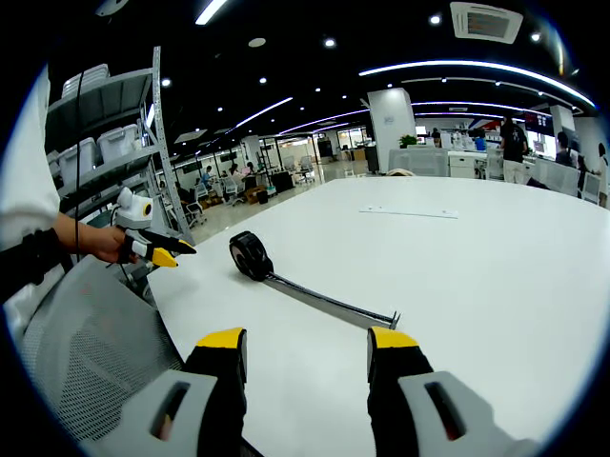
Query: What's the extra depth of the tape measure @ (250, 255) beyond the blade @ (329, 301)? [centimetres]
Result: ~9 centimetres
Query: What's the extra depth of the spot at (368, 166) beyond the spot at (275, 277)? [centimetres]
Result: ~474 centimetres
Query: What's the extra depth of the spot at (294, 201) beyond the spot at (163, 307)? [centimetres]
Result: ~58 centimetres
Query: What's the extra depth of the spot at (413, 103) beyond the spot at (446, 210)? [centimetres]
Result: ~415 centimetres
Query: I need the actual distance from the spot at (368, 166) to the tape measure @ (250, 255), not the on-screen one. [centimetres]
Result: ~541 centimetres
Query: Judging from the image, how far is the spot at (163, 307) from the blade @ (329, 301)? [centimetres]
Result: ~34 centimetres
